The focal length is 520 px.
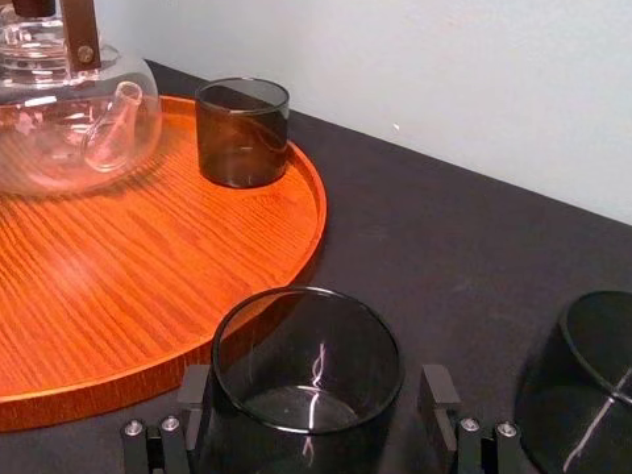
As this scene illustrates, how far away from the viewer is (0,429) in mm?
200

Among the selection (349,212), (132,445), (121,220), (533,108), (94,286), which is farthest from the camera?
(533,108)

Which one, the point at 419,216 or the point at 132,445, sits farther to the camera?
the point at 419,216

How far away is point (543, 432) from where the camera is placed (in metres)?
0.206

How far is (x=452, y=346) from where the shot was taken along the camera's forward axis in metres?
0.263

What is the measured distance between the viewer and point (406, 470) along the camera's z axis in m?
0.204

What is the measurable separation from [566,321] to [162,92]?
45.4 centimetres

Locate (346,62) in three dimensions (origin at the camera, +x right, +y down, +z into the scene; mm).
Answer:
(28, -159, 469)

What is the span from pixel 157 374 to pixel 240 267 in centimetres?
9.4

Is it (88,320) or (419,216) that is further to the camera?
(419,216)

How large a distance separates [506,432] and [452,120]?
0.329 m

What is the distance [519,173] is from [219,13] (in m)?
0.340

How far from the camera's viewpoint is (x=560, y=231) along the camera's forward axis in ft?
1.190

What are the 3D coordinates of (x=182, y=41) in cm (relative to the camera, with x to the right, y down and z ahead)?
(-15.2, -22.3, 58.0)

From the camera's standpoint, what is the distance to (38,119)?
305 millimetres

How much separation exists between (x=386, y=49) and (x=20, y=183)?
0.997ft

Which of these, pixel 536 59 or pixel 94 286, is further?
pixel 536 59

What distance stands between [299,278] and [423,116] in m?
0.236

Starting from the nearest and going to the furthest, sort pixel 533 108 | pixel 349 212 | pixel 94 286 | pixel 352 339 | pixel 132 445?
pixel 132 445
pixel 352 339
pixel 94 286
pixel 349 212
pixel 533 108

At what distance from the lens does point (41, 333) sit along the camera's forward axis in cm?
24.3

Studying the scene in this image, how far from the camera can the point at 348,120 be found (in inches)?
19.51

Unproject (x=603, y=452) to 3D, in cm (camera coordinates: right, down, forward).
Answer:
(10.1, 7.5, 18.5)

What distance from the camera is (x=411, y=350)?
0.259 metres
